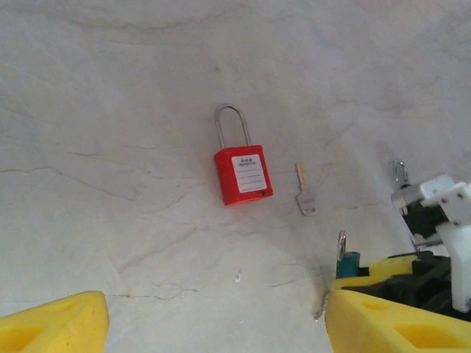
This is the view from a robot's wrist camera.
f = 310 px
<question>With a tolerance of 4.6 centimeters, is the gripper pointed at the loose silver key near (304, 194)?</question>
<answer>nope</answer>
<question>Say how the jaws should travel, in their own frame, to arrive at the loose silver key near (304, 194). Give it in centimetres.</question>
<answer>right 8.8 centimeters, down 6.3 centimeters and forward 20.2 centimeters</answer>
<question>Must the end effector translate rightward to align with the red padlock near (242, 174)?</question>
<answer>yep</answer>
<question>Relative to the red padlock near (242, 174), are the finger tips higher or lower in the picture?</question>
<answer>lower</answer>
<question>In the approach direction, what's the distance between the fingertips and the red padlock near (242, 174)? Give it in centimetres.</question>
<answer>16.4 centimeters</answer>
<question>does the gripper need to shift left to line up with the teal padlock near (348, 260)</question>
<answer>nope</answer>
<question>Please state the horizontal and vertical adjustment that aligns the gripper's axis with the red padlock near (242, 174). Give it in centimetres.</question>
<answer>right 2.3 centimeters and down 2.6 centimeters</answer>
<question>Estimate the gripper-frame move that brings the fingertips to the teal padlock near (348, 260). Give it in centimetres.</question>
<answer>right 12.2 centimeters, down 10.8 centimeters and forward 15.8 centimeters</answer>
